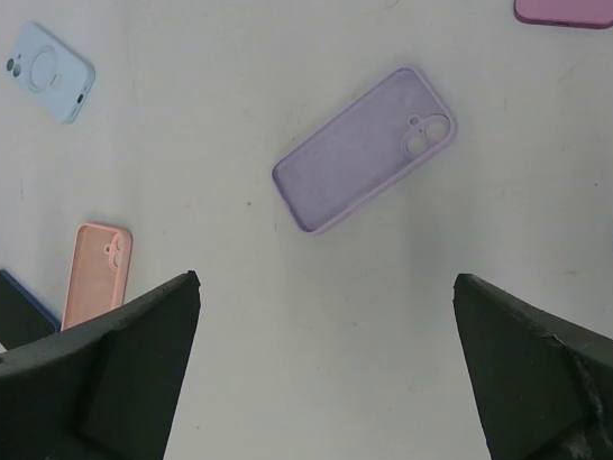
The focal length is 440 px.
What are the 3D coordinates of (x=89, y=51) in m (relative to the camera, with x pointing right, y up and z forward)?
(-0.252, 0.208, 0.521)

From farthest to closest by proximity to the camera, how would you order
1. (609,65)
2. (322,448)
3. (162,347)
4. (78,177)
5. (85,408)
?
(78,177) > (322,448) > (609,65) > (162,347) > (85,408)

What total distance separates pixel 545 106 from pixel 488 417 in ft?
0.855

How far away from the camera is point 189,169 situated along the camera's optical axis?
44.1cm

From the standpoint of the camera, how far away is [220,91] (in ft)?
1.416

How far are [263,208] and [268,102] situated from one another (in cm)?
9.7

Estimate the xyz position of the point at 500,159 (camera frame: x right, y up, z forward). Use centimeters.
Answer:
(14.1, 5.1, 31.2)

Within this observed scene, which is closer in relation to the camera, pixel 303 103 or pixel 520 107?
pixel 520 107

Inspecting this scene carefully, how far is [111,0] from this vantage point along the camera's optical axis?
51.1 centimetres

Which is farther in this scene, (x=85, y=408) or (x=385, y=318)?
(x=385, y=318)

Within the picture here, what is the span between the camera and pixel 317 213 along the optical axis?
0.372 metres

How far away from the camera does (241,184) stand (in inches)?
16.22

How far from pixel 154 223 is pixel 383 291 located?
25.0 cm

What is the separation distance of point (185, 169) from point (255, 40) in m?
0.141

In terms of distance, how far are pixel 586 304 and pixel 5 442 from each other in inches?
12.47

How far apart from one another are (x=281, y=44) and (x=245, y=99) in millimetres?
60

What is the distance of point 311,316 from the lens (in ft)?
1.216

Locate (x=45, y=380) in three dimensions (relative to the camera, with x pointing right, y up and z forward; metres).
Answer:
(-0.042, -0.024, 0.072)

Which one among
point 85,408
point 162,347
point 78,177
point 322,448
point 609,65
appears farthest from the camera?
point 78,177

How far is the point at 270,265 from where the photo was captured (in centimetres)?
39.3

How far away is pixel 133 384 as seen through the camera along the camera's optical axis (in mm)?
102

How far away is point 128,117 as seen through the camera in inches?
19.07

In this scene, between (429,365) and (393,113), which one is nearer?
(429,365)
